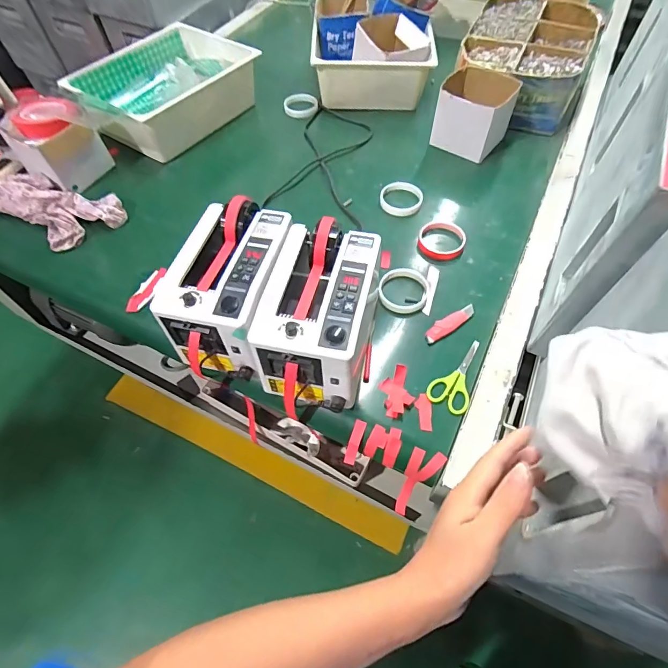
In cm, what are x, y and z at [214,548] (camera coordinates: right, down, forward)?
(-39.5, 70.9, 135.5)

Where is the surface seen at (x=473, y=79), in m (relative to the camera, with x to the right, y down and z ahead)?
(0.310, -0.566, 0.909)

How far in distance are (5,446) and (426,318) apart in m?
1.38

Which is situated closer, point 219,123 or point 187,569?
point 219,123

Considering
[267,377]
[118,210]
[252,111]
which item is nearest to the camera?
[267,377]

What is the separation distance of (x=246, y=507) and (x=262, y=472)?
0.12 meters

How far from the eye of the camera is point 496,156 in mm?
916

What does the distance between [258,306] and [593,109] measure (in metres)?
0.99

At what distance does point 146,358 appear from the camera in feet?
3.34

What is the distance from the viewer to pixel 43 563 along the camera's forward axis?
45.62 inches

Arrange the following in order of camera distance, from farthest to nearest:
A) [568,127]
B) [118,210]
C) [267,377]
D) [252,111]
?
[252,111], [568,127], [118,210], [267,377]

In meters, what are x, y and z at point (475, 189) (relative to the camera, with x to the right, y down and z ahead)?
(0.295, -0.300, 0.851)

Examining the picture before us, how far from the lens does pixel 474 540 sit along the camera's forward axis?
0.809 ft

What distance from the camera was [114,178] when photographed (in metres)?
0.92

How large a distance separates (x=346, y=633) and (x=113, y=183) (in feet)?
3.20

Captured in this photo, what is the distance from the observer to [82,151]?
84.4cm

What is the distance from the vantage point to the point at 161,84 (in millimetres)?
1044

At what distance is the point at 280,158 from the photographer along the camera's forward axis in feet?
2.97

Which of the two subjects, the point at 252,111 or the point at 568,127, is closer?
the point at 568,127

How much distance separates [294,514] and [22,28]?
2302mm

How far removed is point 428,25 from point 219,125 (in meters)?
0.57

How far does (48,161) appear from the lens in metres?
0.81

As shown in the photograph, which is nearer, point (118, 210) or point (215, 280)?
point (215, 280)
